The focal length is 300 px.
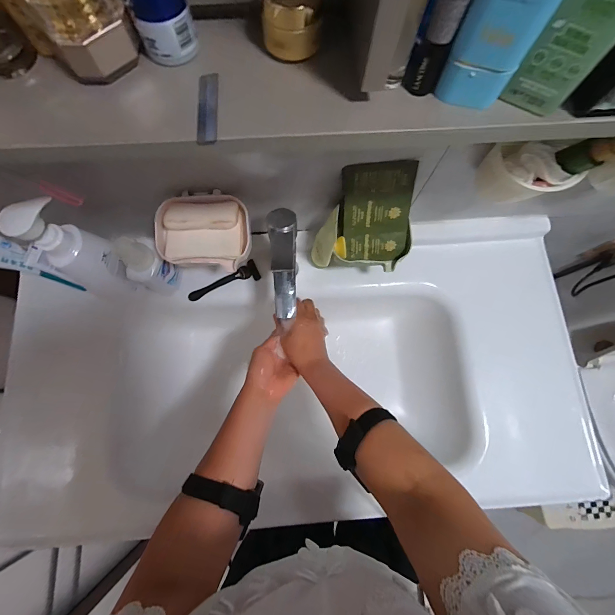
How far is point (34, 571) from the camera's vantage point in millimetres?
567

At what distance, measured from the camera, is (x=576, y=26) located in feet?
0.555

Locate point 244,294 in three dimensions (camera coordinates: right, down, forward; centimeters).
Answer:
(-12.3, -2.4, 58.6)

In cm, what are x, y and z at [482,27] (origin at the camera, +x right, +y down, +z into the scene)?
(9.7, -15.6, 17.3)

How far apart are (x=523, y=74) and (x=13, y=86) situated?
349 millimetres

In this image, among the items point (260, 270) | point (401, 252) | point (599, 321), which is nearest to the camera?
point (401, 252)

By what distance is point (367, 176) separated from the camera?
421mm

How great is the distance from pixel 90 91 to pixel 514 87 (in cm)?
29.2

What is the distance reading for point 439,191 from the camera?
51.2 cm

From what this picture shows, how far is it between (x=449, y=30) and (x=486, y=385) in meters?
0.733

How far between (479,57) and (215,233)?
0.349 m

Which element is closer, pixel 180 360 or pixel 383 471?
pixel 383 471

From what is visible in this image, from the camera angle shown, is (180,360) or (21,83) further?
(180,360)

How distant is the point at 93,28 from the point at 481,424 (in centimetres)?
67.3

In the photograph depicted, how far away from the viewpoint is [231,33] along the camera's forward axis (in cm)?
22.1

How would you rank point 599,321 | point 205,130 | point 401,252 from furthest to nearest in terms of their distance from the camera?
point 599,321, point 401,252, point 205,130

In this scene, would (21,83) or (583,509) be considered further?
(583,509)

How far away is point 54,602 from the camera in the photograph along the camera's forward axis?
63.6 cm

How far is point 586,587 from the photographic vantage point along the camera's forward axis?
4.084ft

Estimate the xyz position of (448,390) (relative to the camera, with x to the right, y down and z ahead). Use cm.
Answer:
(26.7, 15.9, 58.1)

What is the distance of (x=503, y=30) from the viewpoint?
170 millimetres

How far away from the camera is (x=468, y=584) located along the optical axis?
0.675ft

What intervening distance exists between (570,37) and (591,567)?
1912 mm
